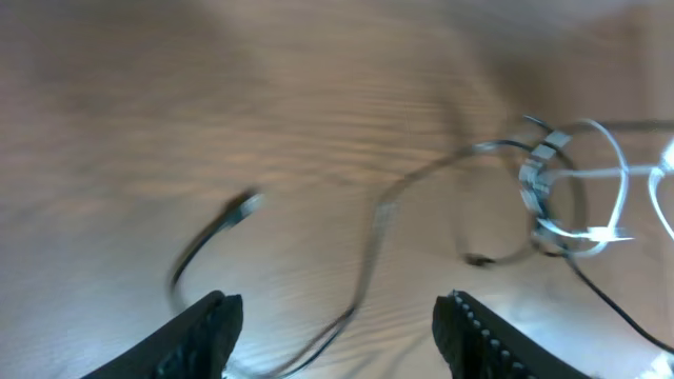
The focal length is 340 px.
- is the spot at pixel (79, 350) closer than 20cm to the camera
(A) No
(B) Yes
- A
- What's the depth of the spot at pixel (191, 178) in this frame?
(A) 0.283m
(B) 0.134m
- A
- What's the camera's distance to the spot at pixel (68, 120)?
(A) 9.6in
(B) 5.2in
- A
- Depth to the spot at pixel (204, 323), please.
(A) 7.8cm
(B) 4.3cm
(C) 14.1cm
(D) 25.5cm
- A
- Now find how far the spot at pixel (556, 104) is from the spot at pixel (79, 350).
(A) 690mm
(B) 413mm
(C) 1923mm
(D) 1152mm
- A
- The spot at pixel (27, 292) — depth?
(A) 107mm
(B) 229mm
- B
